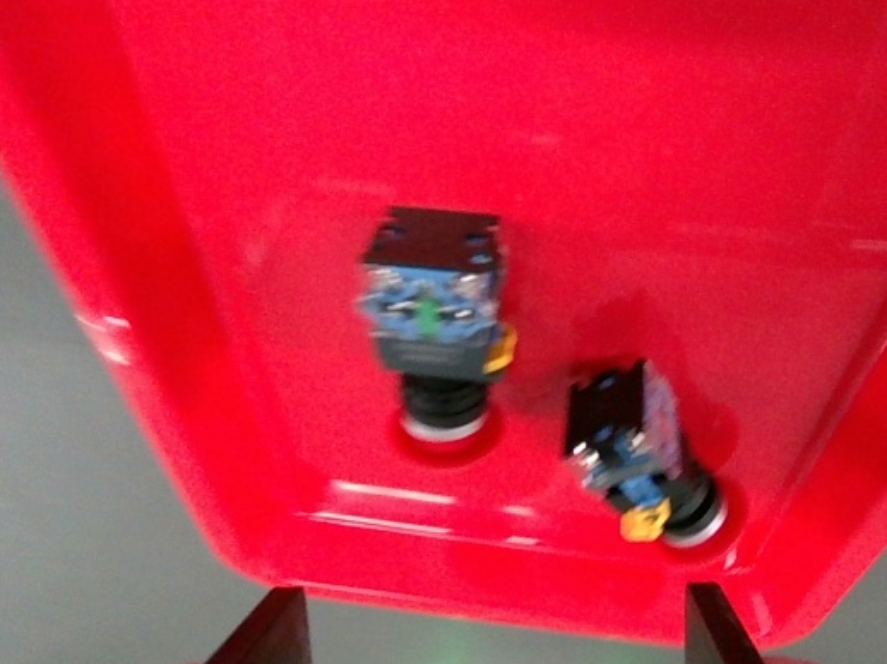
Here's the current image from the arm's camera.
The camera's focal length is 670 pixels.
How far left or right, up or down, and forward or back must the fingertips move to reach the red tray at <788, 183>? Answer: 7.5 cm right; 11.2 cm up; 1.8 cm forward
